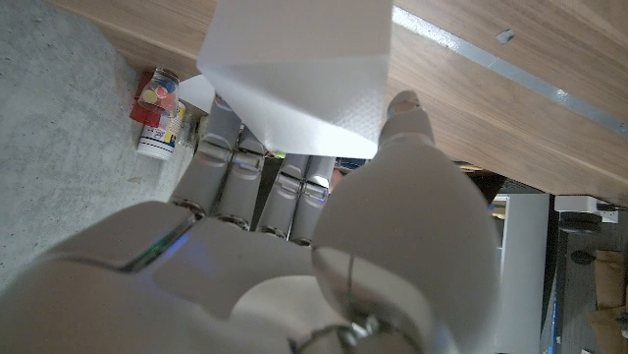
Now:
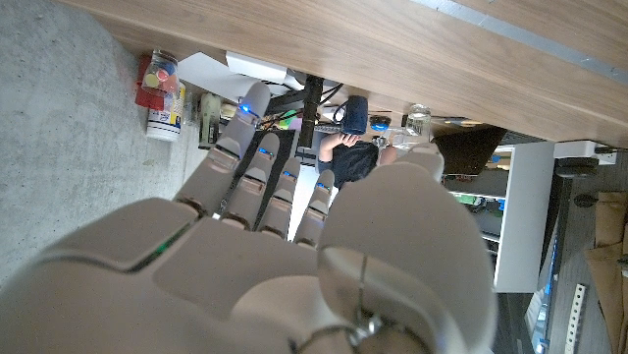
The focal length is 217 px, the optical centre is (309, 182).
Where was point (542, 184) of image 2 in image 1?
[537, 236]
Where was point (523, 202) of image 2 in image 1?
[520, 252]
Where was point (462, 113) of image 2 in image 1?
[463, 157]
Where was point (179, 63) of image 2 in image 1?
[180, 83]
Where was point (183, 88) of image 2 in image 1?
[182, 108]
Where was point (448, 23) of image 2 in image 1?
[457, 62]
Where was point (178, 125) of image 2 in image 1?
[172, 144]
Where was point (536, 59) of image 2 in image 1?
[544, 108]
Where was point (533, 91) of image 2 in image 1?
[537, 141]
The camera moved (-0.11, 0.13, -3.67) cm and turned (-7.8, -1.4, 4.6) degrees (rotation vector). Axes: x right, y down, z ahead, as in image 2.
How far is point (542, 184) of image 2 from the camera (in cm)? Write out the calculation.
In image 1: (537, 236)
Lens distortion: small
Corrected for the turn = (537, 236) rotated by (7.8, 1.4, -4.6) degrees = (546, 188)
Parallax in x = 546 − 542 = 4 px, too small to triangulate
Depth by eye ≈ 160.7 cm
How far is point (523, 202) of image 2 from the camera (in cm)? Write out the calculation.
In image 1: (520, 252)
Lens distortion: small
Corrected for the turn = (520, 252) rotated by (7.8, 1.4, -4.6) degrees = (528, 205)
Parallax in x = 528 − 523 = 5 px, too small to triangulate
Depth by eye ≈ 157.7 cm
